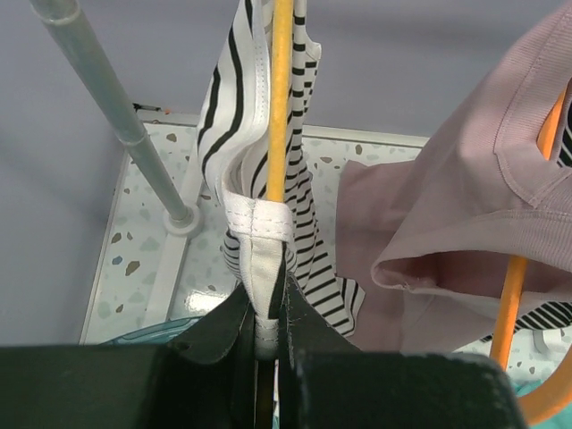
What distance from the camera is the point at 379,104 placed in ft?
1.857

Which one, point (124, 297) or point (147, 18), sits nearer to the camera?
point (147, 18)

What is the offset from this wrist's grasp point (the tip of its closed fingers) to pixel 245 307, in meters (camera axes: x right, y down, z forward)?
(-0.005, 0.001, -0.051)

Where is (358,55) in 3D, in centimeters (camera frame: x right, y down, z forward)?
(9.2, -22.2, 47.6)

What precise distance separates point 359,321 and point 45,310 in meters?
0.423

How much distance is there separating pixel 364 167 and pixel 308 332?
1.743ft

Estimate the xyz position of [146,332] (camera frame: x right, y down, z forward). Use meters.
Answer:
(-0.175, 0.139, 0.417)

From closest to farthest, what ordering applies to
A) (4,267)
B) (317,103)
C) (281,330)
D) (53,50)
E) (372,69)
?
(281,330) < (4,267) < (53,50) < (372,69) < (317,103)

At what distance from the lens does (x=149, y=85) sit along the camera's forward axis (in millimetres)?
556

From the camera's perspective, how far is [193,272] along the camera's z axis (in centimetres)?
51.8

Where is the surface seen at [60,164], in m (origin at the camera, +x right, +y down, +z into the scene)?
(-0.298, -0.068, 0.444)

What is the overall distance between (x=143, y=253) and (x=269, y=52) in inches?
18.67

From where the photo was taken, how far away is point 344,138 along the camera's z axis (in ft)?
2.021

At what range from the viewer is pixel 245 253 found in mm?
104

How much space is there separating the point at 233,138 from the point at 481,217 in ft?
0.557

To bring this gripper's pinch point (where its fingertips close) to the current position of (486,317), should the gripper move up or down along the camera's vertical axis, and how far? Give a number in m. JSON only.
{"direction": "down", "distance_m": 0.047}

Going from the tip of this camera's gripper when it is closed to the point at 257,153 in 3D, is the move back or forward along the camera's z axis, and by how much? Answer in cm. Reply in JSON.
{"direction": "back", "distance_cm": 2.6}

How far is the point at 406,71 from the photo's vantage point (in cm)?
49.6

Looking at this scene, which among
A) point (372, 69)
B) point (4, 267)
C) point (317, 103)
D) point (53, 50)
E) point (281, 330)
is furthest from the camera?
point (317, 103)

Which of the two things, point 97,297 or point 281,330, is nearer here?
point 281,330

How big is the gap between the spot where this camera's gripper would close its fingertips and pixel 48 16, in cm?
17.5

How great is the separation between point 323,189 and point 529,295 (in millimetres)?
412

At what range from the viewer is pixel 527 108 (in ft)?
0.752

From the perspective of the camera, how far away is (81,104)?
18.90 inches

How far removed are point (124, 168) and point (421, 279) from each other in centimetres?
48.2

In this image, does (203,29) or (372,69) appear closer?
(203,29)

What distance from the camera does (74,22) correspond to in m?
0.186
